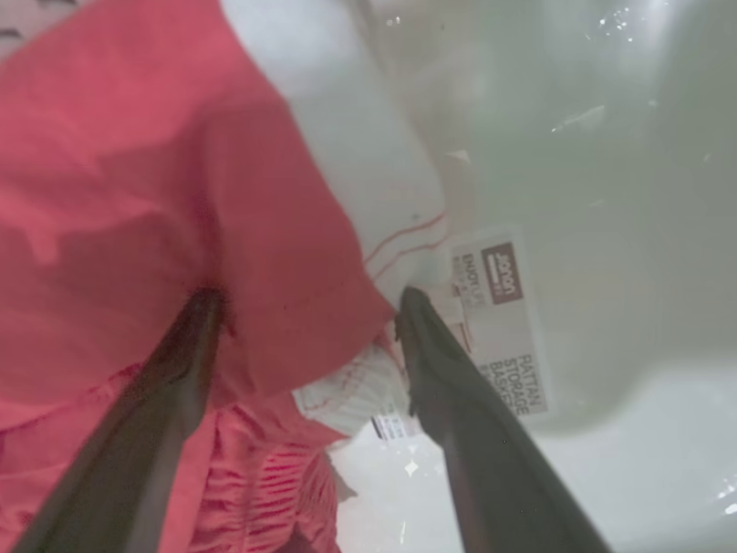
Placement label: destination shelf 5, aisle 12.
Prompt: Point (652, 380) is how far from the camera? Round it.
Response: Roughly 14 cm

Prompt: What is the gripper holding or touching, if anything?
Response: Red and white fabric

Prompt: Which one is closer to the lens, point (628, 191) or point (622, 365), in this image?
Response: Point (628, 191)

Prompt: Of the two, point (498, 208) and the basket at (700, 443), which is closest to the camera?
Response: Point (498, 208)

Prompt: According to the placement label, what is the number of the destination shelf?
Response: The destination shelf is number 5.

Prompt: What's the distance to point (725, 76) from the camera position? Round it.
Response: Roughly 11 cm

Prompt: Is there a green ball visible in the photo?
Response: No, there is no green ball visible in the photo.

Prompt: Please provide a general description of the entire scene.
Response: Two dark gripper fingers extend from the bottom of the view and pinch red fabric with white trim. Behind it is a glossy, pale surface bearing a product label that includes the words "RATTAN STORAGE BASKET". Gathered red fabric is also visible at the lower left.

